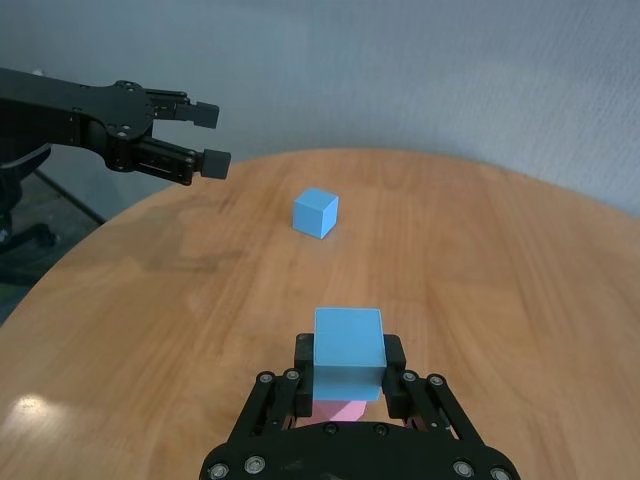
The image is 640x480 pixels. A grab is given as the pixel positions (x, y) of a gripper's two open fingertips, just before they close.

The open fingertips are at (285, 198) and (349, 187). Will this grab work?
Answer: No

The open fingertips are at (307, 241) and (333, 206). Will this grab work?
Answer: Yes

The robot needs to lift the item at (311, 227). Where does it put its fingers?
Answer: [[290, 211], [341, 229]]

